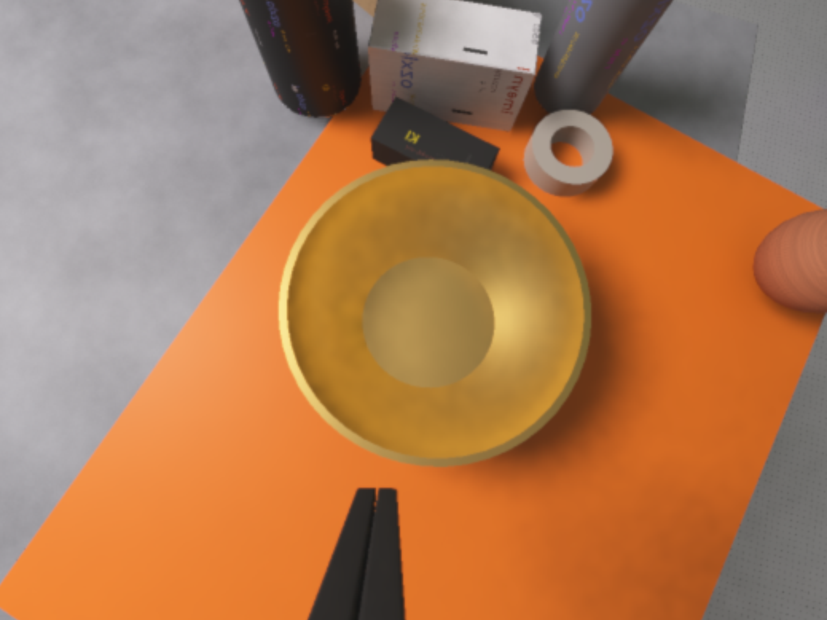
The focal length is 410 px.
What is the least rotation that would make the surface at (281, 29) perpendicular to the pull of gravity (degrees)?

90

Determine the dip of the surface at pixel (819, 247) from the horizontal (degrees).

48

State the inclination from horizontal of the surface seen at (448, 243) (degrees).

45

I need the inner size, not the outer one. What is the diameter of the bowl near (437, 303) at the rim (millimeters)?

163

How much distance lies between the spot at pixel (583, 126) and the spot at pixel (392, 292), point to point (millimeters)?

182

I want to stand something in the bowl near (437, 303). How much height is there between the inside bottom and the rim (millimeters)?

54

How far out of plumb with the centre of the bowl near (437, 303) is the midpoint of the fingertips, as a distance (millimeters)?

85

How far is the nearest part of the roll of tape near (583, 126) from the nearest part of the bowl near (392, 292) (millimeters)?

58

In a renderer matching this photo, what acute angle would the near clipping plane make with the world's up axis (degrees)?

78

